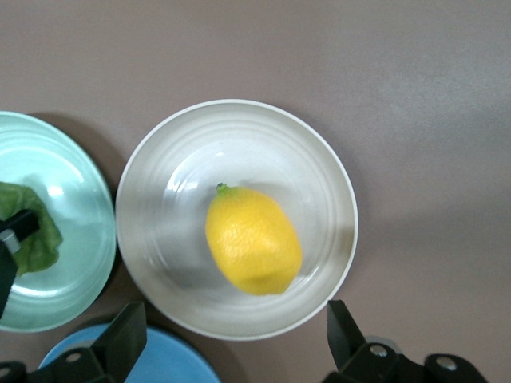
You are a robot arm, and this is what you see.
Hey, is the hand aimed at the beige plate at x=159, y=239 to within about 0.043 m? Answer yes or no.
no

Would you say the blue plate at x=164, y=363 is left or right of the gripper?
left

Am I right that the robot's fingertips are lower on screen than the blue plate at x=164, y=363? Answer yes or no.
no

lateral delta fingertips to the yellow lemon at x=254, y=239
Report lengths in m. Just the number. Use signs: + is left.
-0.009

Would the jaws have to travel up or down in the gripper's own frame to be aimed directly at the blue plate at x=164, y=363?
down

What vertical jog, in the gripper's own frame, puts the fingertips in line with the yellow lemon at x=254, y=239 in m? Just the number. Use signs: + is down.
-0.023

